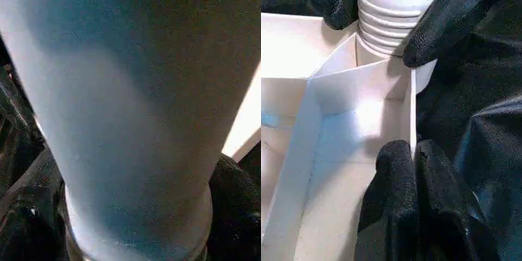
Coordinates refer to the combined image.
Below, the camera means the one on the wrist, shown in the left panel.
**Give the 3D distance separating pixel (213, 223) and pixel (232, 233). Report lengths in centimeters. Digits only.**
0.7

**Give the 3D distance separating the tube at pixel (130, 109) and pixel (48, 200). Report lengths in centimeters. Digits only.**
4.5

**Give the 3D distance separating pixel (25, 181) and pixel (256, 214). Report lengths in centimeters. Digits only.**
7.2

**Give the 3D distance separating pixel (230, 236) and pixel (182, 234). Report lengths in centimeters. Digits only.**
1.4

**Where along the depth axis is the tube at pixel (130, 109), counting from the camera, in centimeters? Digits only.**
4.3

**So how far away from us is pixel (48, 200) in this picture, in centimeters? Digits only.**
6.8

